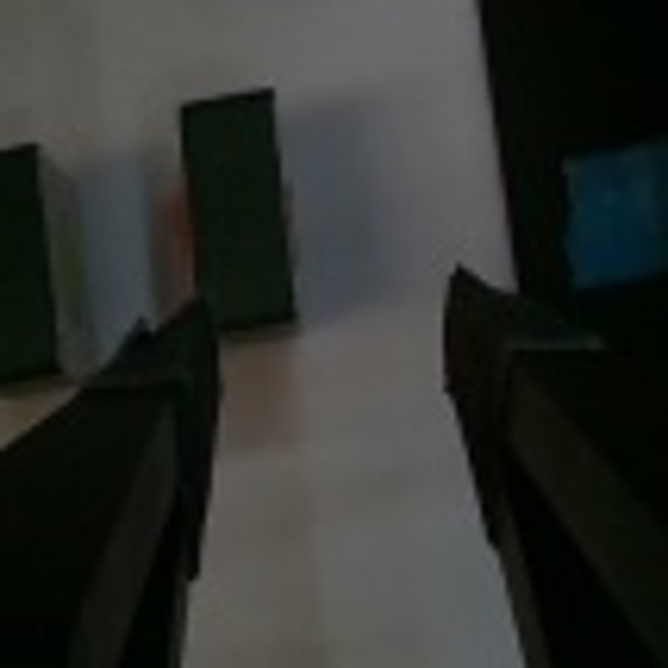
Does the spot at pixel (103, 309) lie beyond 50cm of the camera? Return a boolean.
false
Can you tell how far the spot at pixel (71, 134) is from the camera, in cm? Round it.
Its depth is about 23cm.
Find the distance between the spot at pixel (496, 471) and the camera. (Unit: cm) Round it.
I'd estimate 13cm.
How far away from the viewer does the spot at pixel (371, 340) sit, in cm? Round it.
Approximately 23cm.
